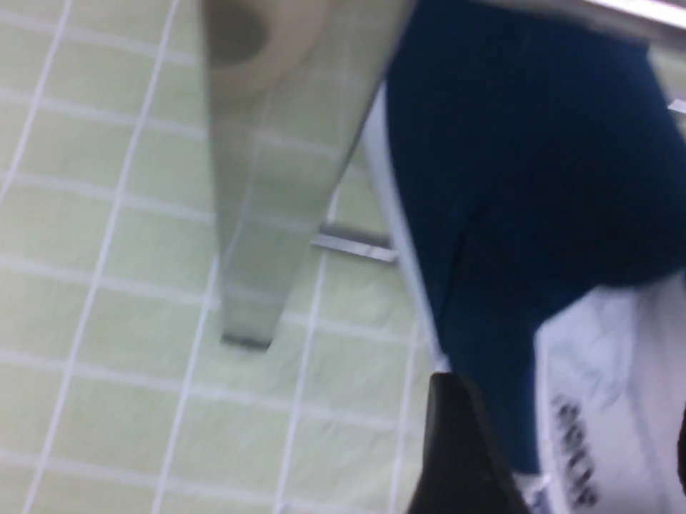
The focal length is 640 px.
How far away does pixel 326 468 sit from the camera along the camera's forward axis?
27.3 centimetres

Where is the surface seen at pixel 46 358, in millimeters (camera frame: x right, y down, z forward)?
(-123, 42, 267)

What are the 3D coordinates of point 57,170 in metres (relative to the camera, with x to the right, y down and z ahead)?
(-0.128, -0.039, 0.290)

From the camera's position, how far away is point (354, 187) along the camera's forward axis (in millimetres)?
312

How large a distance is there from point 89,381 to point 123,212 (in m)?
0.08

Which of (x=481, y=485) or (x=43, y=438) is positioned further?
(x=43, y=438)

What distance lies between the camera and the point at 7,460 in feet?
0.83

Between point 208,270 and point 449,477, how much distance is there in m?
0.22

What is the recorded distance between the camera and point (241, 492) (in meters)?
0.27

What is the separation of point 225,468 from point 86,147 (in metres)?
0.16

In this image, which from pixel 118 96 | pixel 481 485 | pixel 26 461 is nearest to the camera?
pixel 481 485

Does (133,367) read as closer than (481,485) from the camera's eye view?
No

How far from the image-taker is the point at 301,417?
10.91 inches

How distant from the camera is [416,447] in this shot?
0.923 feet

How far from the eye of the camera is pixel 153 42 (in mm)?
317

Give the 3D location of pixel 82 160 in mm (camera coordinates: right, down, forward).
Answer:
(-118, -44, 293)

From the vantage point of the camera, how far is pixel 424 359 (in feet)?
0.96

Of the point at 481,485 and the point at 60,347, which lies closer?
the point at 481,485

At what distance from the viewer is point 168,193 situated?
29.5 centimetres

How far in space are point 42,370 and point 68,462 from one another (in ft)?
0.13

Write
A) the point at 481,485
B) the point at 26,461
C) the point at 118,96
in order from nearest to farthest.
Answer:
1. the point at 481,485
2. the point at 26,461
3. the point at 118,96

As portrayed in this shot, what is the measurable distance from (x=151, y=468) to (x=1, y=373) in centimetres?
7.3

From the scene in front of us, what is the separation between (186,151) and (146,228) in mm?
42
